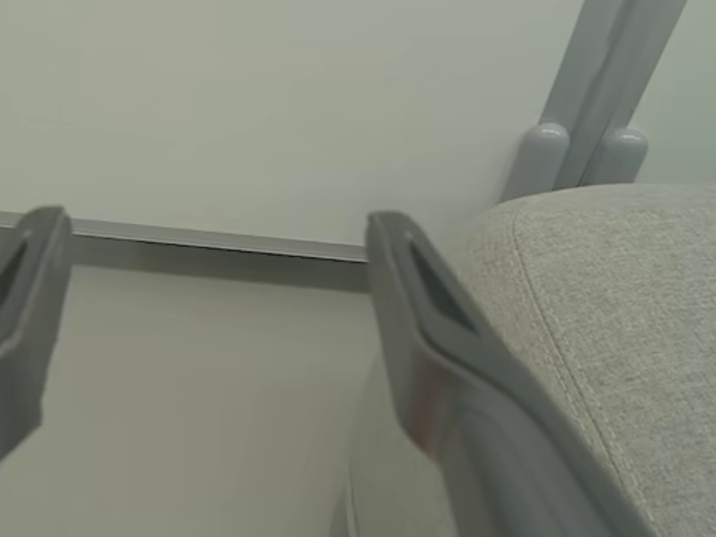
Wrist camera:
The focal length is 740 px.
> I want to know how far the spot at pixel (575, 250) is from the camera. (in centimeters) Roughly is fine. Digits only.
38
> I want to know how far the spot at pixel (494, 173) is from the camera. (in centimeters) Roughly is fine. Digits only.
72
> I want to know how far the spot at pixel (91, 113) is from the camera. (in centimeters) Roughly is fine. Digits only.
63
> I want to know how far the spot at pixel (516, 224) is from the camera. (in centimeters) Roughly is fine. Digits only.
41
> I want to know how far the spot at pixel (600, 211) is from the camera. (in centimeters) Roughly is fine. Digits only.
40
> I want to know how far the spot at pixel (54, 173) is from the camera. (in centimeters) Roughly is fine. Digits only.
66
> What's the distance between the spot at pixel (516, 224) and the spot at pixel (600, 211)? (in centimeters) Roughly is fine. Digits only.
4
> How far away does the spot at pixel (15, 62) sit from the point where this was shot? (in centimeters) Roughly is fine. Digits only.
59
